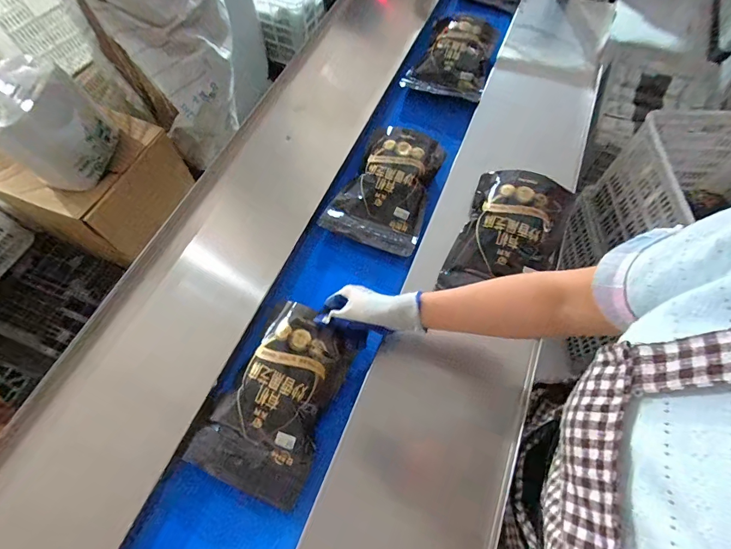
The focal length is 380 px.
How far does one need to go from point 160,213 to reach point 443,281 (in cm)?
108.5

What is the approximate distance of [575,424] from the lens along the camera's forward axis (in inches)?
10.02

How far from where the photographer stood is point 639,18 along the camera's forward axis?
75.43 inches

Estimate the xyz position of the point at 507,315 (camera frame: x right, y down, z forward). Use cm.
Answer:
(16.1, 4.6, 42.7)

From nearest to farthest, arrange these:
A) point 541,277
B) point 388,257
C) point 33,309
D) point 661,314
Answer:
point 661,314 → point 541,277 → point 388,257 → point 33,309

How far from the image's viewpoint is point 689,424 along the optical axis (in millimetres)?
200

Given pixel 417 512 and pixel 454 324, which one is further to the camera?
pixel 417 512

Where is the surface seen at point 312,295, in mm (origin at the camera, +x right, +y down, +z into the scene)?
(-87, 35, 620)

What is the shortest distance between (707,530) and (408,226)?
530 mm

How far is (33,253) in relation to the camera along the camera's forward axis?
1.329 metres

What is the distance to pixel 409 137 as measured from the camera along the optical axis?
2.302ft

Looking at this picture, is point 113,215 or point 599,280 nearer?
point 599,280

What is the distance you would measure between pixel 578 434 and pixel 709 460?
0.071 metres

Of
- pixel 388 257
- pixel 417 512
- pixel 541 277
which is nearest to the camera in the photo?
pixel 541 277

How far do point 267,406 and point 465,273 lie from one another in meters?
0.354

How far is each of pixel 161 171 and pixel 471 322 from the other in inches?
47.29

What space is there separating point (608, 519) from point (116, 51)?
144.7 centimetres

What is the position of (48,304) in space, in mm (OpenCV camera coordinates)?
(-1086, 102, 1288)

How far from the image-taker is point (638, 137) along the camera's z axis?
3.295 feet

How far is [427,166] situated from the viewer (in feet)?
2.277

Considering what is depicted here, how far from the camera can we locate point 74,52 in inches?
45.73

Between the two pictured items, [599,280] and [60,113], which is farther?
[60,113]

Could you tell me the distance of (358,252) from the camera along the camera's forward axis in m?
0.645
